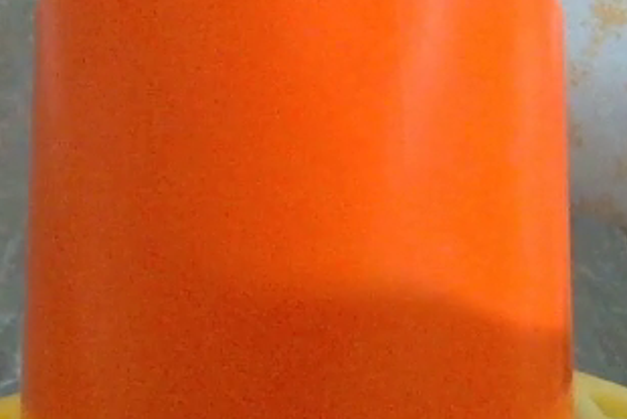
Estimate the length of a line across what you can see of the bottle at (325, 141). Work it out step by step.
True span ≈ 4.6 cm
Edge pixels: (33, 141), (567, 141)
Span in pixels = 567 - 33 = 534 px
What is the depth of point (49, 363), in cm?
6.4
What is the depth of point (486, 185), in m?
0.06
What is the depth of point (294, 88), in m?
0.06
